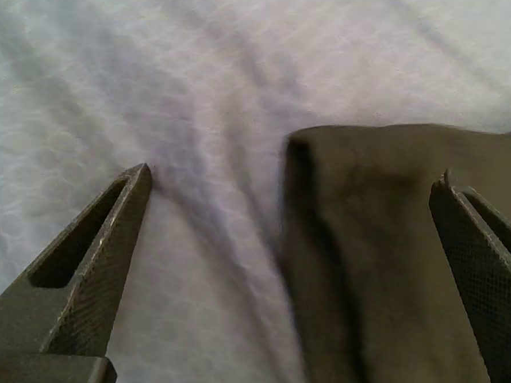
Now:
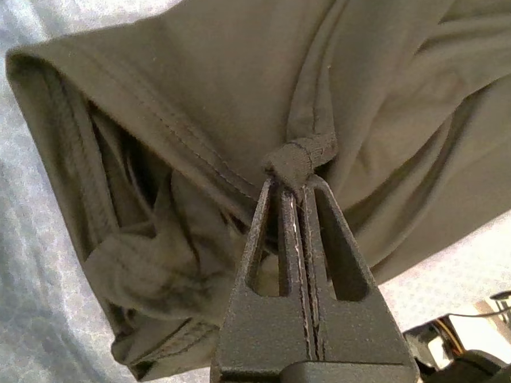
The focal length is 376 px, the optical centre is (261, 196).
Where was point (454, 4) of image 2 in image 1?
out of view
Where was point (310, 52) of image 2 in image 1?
out of view
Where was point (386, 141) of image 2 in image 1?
out of view
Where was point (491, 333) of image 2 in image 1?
out of view
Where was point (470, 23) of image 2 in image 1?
out of view
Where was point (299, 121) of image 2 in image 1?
out of view
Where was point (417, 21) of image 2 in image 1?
out of view
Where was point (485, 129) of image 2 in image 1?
out of view
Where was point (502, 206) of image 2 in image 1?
out of view
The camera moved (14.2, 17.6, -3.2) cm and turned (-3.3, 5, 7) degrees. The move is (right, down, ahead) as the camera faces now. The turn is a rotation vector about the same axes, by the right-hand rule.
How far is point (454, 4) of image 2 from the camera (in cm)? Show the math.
Same point in image 1: out of view, so can't triangulate
Estimated depth: about 22.1 cm
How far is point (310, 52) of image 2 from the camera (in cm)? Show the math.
Same point in image 1: out of view, so can't triangulate
Estimated depth: about 18.3 cm
